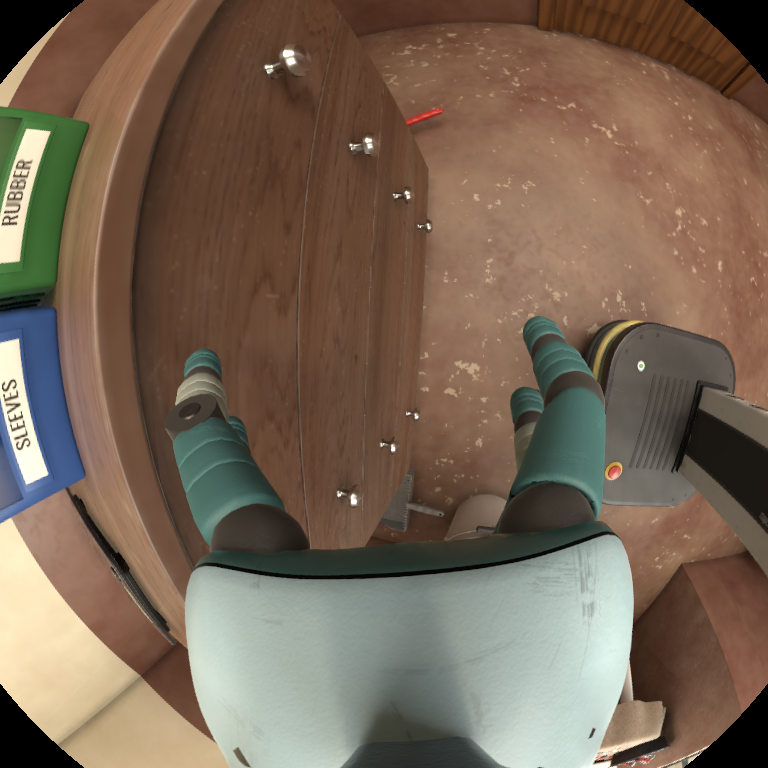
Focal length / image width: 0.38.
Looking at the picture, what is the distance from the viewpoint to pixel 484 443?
2.769 ft

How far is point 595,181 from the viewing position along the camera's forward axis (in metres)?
0.554

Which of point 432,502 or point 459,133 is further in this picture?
point 432,502

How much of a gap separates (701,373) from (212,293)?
2.819 ft

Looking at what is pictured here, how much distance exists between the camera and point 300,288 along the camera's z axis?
0.247 m

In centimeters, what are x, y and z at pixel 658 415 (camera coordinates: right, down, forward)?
(60.7, 7.0, 44.5)

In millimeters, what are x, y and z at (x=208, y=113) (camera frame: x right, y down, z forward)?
(-110, -170, 103)

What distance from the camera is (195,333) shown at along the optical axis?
5.91 inches

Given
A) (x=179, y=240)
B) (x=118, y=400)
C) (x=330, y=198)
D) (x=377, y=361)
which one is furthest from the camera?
(x=377, y=361)

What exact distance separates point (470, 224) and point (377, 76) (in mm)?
508

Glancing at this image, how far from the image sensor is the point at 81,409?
11.1cm

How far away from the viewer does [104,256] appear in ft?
0.253

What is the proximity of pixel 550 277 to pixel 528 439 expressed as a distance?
769 mm

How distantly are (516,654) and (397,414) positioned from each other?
61.6cm

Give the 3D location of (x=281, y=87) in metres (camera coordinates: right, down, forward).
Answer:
(-0.086, -0.249, 0.145)

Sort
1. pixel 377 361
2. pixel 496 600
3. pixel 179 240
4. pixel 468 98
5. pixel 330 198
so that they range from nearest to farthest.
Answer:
pixel 496 600 → pixel 179 240 → pixel 330 198 → pixel 377 361 → pixel 468 98

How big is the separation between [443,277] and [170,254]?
0.755 m

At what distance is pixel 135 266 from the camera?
0.102 metres

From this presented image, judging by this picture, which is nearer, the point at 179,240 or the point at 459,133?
the point at 179,240

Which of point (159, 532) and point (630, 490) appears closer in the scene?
point (159, 532)

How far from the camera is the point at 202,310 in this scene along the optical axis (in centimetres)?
15.2

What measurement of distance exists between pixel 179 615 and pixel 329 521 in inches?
9.37

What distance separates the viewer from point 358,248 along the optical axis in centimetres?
34.4
